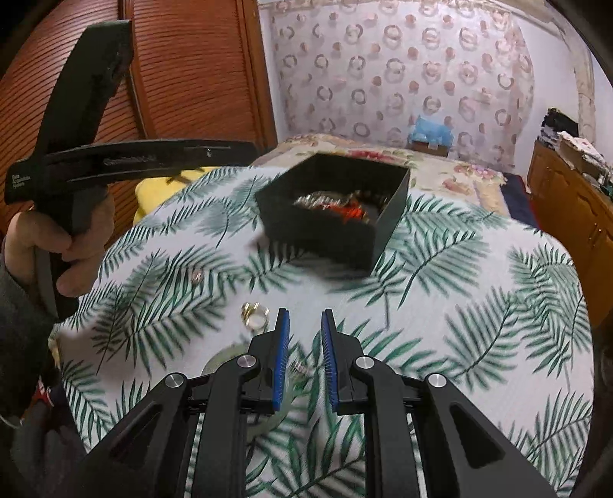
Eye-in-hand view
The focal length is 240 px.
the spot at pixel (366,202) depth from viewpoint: 0.29 meters.
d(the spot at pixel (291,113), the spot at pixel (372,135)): 0.83 meters.
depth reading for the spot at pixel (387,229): 0.21 meters.
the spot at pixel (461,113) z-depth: 1.34 meters.
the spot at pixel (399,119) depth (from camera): 1.66 meters.
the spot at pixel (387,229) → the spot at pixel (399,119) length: 2.00 meters.
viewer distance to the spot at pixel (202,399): 0.06 meters.
